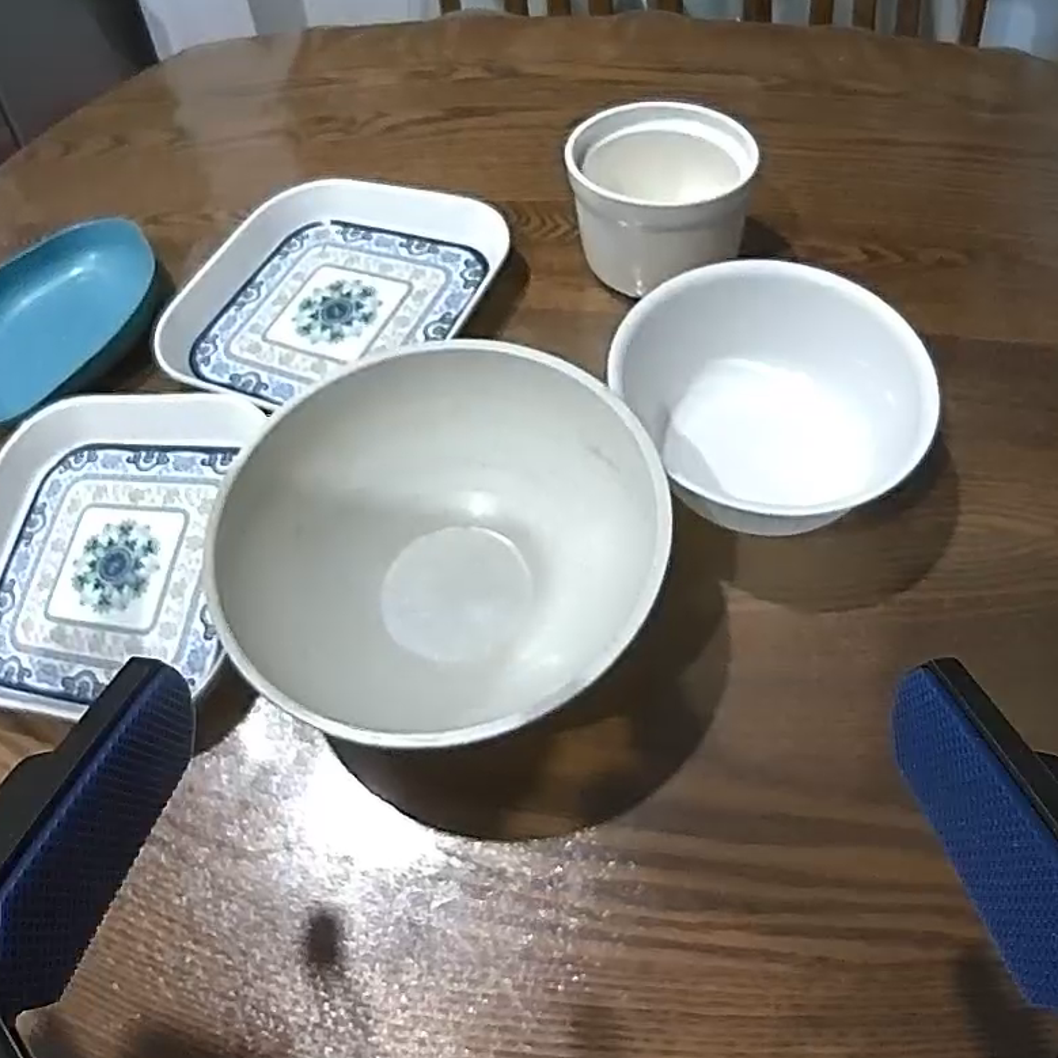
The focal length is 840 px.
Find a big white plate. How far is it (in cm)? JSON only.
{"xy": [80, 549], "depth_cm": 30.1}
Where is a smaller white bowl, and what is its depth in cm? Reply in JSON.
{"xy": [782, 395], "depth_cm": 32.3}
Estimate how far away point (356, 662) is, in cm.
25.4
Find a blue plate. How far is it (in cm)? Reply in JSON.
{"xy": [50, 317], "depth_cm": 39.5}
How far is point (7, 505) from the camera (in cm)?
31.1
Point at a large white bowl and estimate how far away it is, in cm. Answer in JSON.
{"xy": [443, 537], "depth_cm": 29.0}
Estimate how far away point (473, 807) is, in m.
0.238
